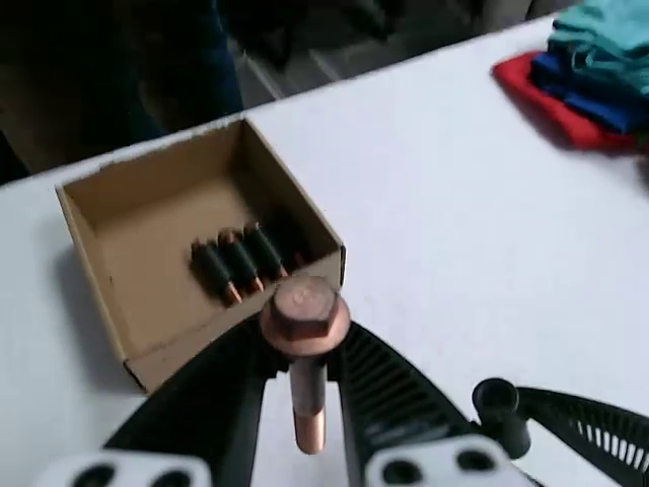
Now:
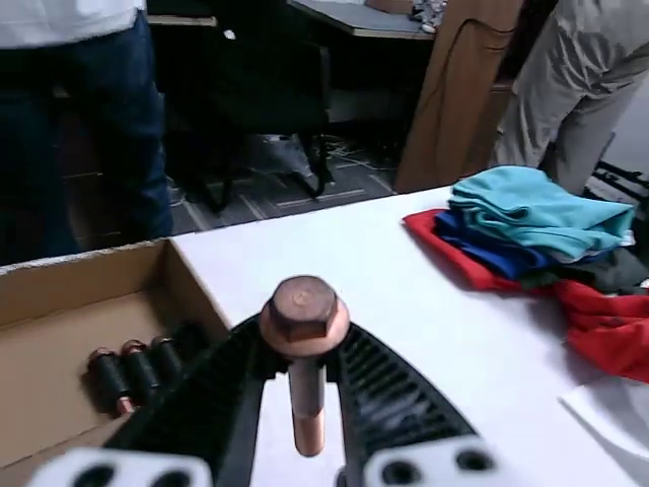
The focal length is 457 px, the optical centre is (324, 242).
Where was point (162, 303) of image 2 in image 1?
[247, 187]
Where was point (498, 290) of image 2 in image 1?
[606, 149]
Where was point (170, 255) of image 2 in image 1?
[249, 136]
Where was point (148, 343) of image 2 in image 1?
[242, 228]
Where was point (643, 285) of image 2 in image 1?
out of view
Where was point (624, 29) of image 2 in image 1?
out of view
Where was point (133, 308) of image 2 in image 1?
[221, 192]
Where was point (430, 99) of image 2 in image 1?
out of view
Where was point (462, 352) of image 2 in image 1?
[560, 219]
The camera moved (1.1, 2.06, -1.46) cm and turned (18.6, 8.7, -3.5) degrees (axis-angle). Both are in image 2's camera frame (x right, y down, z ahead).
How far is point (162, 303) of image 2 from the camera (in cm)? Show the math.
In image 1: (247, 187)
Lens distortion: small
With the camera's turn undone = (247, 187) rotated by (-18.6, -8.7, 3.5) degrees = (170, 331)
Shift in y = 331 − 303 = 28 px
Pixels from centre = 331 − 242 = 89 px
Depth = (focal length × move down − pixels from centre × move ahead) / shift = (457 × 2.06 − 89 × (-1.46)) / 28 = (941.42 − (-129.94)) / 28 = 1071.36 / 28 = 38.3 cm
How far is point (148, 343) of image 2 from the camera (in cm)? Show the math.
In image 1: (242, 228)
Lens distortion: small
With the camera's turn undone = (242, 228) rotated by (-18.6, -8.7, 3.5) degrees = (158, 375)
Shift in y = 375 − 343 = 32 px
Pixels from centre = 375 − 242 = 133 px
Depth = (focal length × move down − pixels from centre × move ahead) / shift = (457 × 2.06 − 133 × (-1.46)) / 32 = (941.42 − (-194.18)) / 32 = 1135.6 / 32 = 35.5 cm
